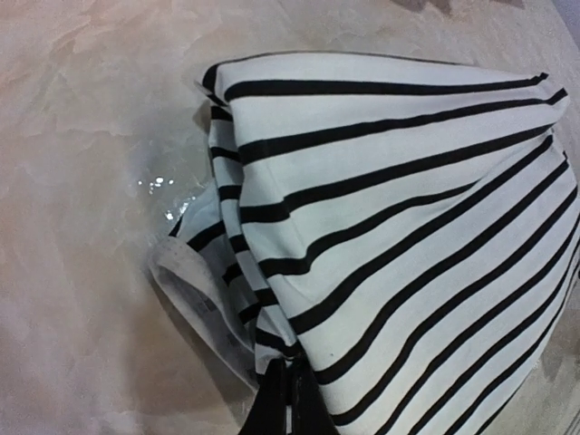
What's the distance to the surface at (445, 89) from the camera position? Answer in m. Answer in a sentence.
I'd estimate 0.114 metres.
Please tell me the depth of the surface at (338, 146) as seen from the camera. Answer in m. Tell me briefly.
Looks like 0.092 metres.
I need to know: is the surface at (439, 83) over 0.24 metres from the camera?
no
Which is further off, the surface at (90, 410) or the surface at (511, 233)? Answer in a sentence.
I'd go with the surface at (511, 233).
distance the surface at (428, 277) and the surface at (338, 146)
Answer in m. Tell me briefly.
Somewhere around 0.072 metres.
How far away from the viewer does the surface at (428, 277) sit? Answer in m. Tell me briefly.
Somewhere near 0.121 metres.
Depth of the surface at (91, 364) from the viewer? Answer in m. Tell me briefly.
0.097 metres, roughly.
Say how far the surface at (511, 233) is from the surface at (445, 89). Answer in m. Answer in a sentence.
They're about 0.083 metres apart.
